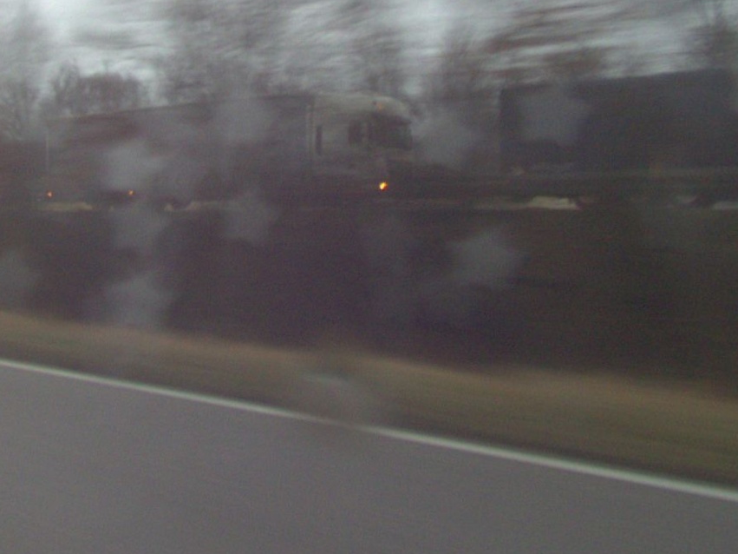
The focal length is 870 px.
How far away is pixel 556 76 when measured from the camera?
11685 millimetres

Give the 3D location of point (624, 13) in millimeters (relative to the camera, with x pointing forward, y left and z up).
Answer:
(10491, -2870, 2950)

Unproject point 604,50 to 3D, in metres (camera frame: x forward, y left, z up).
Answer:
(12.09, -3.05, 2.92)

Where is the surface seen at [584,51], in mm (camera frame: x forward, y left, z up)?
(11687, -2697, 2818)

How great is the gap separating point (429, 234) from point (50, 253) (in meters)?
6.58

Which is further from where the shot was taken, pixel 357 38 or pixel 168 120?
pixel 168 120

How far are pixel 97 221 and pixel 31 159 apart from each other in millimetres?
1953

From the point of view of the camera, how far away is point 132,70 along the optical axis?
1669cm

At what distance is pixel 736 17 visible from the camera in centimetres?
995

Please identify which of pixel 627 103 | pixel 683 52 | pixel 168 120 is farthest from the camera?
pixel 168 120

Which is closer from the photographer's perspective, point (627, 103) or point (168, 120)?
point (627, 103)

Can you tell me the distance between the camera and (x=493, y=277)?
13.6 meters

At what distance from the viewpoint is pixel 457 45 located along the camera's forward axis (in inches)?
473

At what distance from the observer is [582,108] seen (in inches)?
475

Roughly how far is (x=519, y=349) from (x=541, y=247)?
4.56ft

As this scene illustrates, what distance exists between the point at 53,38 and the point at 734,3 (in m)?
15.0

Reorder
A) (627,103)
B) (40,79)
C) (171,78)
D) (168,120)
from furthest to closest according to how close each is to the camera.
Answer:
(40,79), (171,78), (168,120), (627,103)

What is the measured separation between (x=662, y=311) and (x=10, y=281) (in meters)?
10.6

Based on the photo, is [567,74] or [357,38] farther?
[357,38]

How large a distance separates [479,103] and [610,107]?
276 centimetres

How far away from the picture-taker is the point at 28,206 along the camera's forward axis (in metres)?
14.8

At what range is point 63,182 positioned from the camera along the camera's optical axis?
1381 cm

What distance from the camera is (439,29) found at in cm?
1207
